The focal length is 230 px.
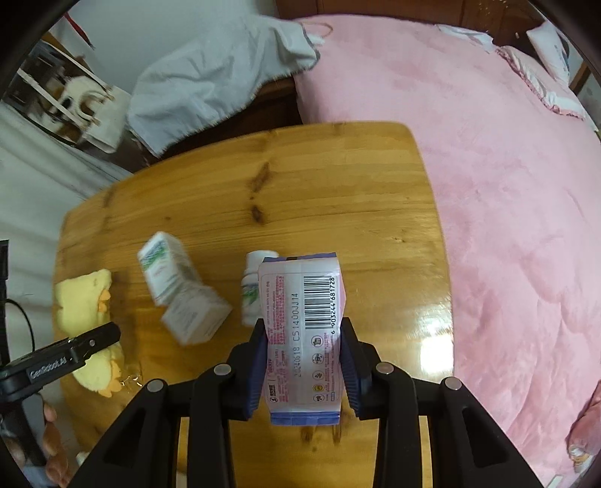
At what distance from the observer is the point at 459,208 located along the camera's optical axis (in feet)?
0.96

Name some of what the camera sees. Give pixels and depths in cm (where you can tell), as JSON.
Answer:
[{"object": "pink packet", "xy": [303, 337], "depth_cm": 10.4}, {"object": "pink bed", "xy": [506, 187]}, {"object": "pale grey cloth", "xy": [225, 74], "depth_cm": 41.3}]

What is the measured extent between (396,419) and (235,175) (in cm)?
23.9

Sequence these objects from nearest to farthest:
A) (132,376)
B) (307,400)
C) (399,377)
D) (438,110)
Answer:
(399,377) → (307,400) → (132,376) → (438,110)

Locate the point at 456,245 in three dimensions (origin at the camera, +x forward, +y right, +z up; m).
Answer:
(0.288, 0.225, 0.029)

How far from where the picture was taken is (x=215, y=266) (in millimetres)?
203

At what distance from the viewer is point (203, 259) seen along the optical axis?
0.21 m

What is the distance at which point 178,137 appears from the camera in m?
0.52

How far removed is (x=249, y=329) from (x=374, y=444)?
0.15 meters

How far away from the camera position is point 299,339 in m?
0.10

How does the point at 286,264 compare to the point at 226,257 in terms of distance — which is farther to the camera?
the point at 226,257

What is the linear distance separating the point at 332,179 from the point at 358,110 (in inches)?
10.10

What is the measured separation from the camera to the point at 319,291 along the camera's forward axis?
0.342 ft

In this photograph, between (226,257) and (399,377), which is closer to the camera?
(399,377)

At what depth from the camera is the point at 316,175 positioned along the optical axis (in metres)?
0.21

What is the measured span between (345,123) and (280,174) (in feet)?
0.31

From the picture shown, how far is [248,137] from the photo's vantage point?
9.08 inches

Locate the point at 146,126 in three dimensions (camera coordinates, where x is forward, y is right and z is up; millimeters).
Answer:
(435, -428, 375)
